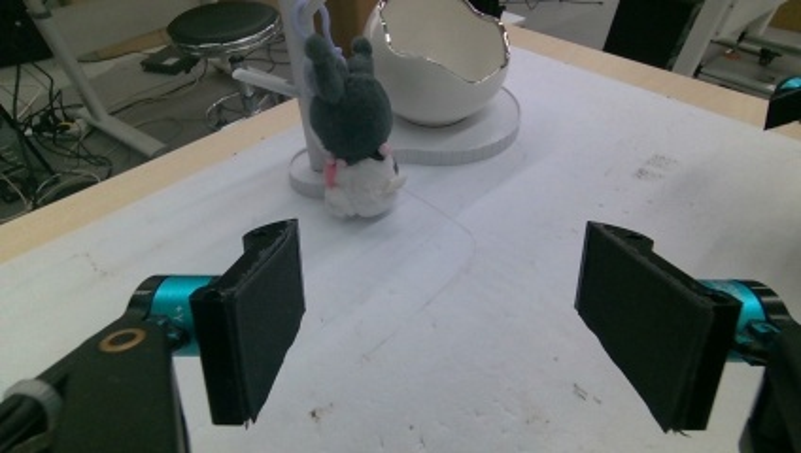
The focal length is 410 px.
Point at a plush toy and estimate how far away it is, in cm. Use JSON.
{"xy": [348, 108], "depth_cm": 26.8}
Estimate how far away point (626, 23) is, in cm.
180.4
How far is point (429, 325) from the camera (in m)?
0.256
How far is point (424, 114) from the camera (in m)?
0.359
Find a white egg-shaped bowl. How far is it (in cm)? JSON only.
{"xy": [441, 42], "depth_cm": 40.7}
